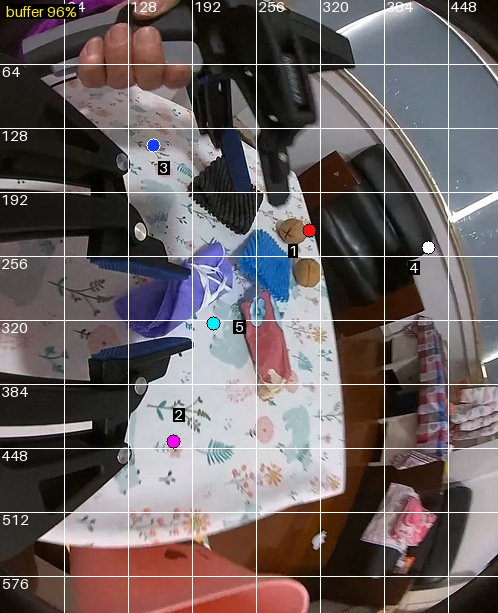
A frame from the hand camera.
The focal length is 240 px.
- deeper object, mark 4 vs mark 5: Mark 4
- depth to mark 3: 204mm
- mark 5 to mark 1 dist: 234mm
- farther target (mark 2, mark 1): Mark 1
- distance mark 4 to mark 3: 1720mm
